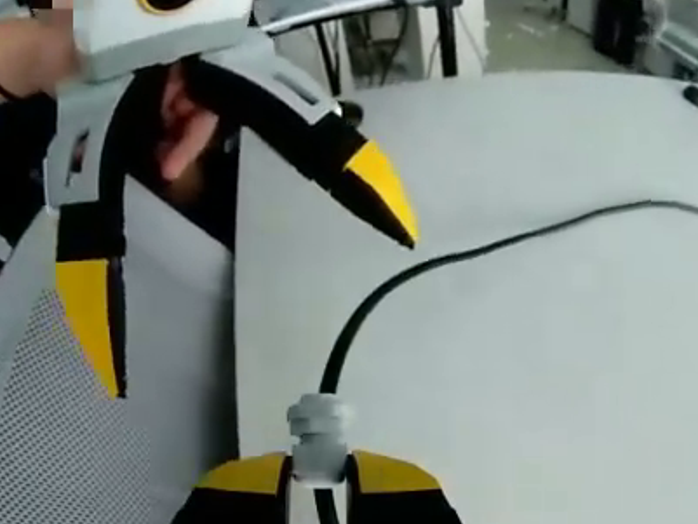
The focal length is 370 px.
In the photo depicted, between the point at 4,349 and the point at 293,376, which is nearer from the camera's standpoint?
the point at 4,349

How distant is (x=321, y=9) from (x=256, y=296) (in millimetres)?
401

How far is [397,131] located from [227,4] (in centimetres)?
35.5

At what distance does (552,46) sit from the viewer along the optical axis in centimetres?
246.5

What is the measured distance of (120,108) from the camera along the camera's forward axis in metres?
0.120

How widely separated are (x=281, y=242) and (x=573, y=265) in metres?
0.273

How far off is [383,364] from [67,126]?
0.240 metres

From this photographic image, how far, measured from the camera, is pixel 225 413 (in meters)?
0.268

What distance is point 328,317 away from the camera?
0.287m

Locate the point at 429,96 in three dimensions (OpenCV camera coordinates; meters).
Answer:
(0.122, -0.242, 0.496)

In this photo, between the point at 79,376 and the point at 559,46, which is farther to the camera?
the point at 559,46

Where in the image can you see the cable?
(425, 263)

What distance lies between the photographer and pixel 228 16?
116 millimetres

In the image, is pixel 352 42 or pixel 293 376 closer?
pixel 293 376

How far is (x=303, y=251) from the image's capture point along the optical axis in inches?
13.21

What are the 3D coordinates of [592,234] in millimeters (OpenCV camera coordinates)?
(240, -29, 304)

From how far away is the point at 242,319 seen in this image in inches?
11.65

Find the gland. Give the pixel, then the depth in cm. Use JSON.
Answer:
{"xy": [322, 437], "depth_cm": 10.8}

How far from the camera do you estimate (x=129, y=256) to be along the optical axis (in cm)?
25.7
